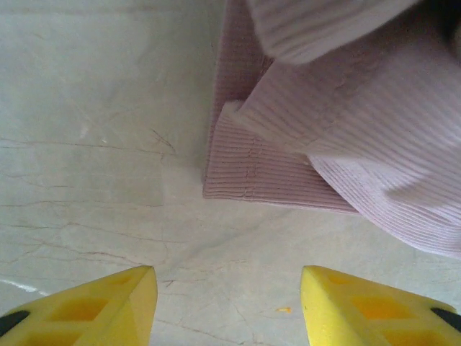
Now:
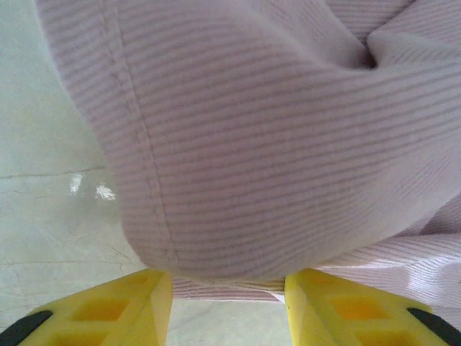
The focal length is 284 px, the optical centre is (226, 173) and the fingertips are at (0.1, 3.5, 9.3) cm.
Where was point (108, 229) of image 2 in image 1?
[150, 103]
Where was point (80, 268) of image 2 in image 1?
[113, 156]
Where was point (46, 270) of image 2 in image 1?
[73, 156]
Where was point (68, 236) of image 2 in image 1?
[101, 109]
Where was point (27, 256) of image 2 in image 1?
[51, 134]
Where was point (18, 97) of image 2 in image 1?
out of view
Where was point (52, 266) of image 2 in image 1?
[80, 150]
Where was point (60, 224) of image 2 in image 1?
[90, 90]
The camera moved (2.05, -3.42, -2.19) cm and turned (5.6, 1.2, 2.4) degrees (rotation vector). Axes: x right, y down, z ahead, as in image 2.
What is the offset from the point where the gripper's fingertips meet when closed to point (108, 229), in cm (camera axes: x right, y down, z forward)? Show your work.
Match in image 1: (150, 103)
Lens distortion: small
Without the rotation = (150, 103) rotated by (-5.6, -1.2, -2.4) degrees = (143, 135)
Parallax in y = 135 - 229 = -94 px
Pixels from centre = 135 - 173 = -38 px
Depth = (focal length * move down - pixels from centre * move ahead) / parallax = (284 * (-3.42) - (-38) * (-2.19)) / (-94) = (-971.28 - 83.22) / (-94) = -1054.5 / (-94) = 11.2 cm
Right of the camera = (x - centre x) * depth / focal length = (108 - 226) * 11.2 / 284 = -4.7 cm
Down from the camera = (y - centre y) * depth / focal length = (229 - 173) * 11.2 / 284 = 2.2 cm
Offset = (right, down, depth) - fingertips = (-4.7, 2.2, 11.2) - (0.1, 3.5, 9.3) = (-4.8, -1.3, 1.9) cm
Between the fingers? no
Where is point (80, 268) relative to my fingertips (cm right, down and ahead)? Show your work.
Match in image 1: (113, 156)
Lens distortion: small
Without the rotation = (113, 156) rotated by (-5.6, -1.2, -2.4) degrees = (106, 189)
Parallax in y = 189 - 268 = -79 px
Pixels from centre = 189 - 173 = 16 px
Depth = (focal length * move down - pixels from centre * move ahead) / parallax = (284 * (-3.42) - 16 * (-2.19)) / (-79) = (-971.28 - (-35.04)) / (-79) = -936.24 / (-79) = 11.9 cm
Right of the camera = (x - centre x) * depth / focal length = (80 - 226) * 11.9 / 284 = -6.1 cm
Down from the camera = (y - centre y) * depth / focal length = (268 - 173) * 11.9 / 284 = 4.0 cm
Offset = (right, down, depth) - fingertips = (-6.1, 4.0, 11.9) - (0.1, 3.5, 9.3) = (-6.2, 0.5, 2.6) cm
Between the fingers? no
